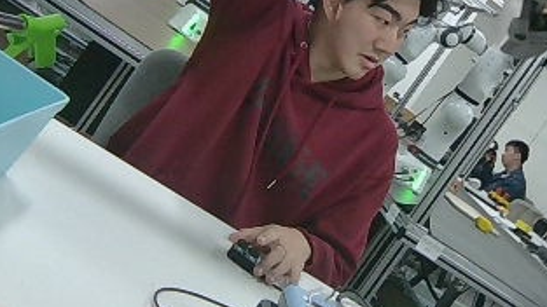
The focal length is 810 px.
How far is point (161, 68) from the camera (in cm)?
153.8
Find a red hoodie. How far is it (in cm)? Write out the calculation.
Position in the image: (263, 145)
Edge pixels: (203, 34), (396, 144)
Size in pixels = √((396 − 203)² + (144 − 34)²) = 222 px
True size ≈ 39.4 cm
Distance = focal length × true size / size in pixels = 810 × 39.4 / 222 = 143.8 cm
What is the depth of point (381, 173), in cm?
145.0
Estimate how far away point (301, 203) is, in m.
1.380
